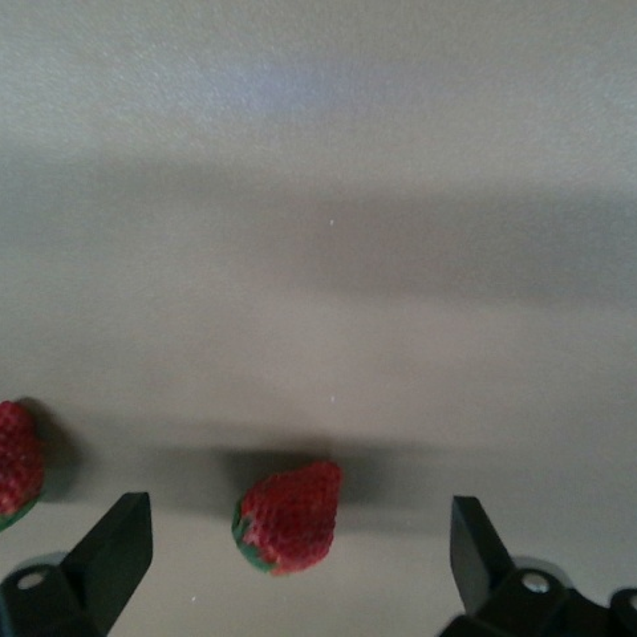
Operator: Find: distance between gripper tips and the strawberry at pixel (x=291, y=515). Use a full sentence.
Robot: The distance separating the strawberry at pixel (x=291, y=515) from the fingertips is 11 millimetres.
